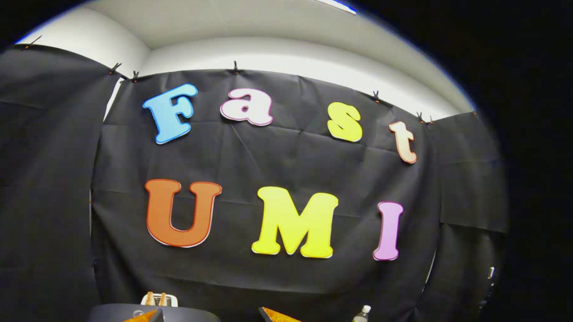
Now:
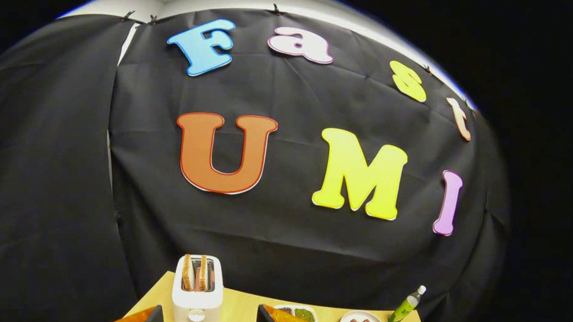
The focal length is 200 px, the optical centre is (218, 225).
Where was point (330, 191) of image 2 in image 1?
[267, 241]
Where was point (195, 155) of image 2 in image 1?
[158, 215]
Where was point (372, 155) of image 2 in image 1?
[303, 205]
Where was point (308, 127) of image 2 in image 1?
[246, 188]
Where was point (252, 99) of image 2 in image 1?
[202, 167]
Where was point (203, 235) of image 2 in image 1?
[164, 280]
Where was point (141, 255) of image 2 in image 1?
[112, 295]
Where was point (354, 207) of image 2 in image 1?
[289, 251]
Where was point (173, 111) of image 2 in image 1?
[142, 176]
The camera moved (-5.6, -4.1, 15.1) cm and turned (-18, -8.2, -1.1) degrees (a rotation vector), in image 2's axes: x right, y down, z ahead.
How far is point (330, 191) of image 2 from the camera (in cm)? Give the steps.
Match in image 1: (267, 241)
Lens distortion: too large to triangulate
Depth ~ 54.9 cm
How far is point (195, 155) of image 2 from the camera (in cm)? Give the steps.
Match in image 1: (158, 215)
Lens distortion: too large to triangulate
Depth ~ 61.5 cm
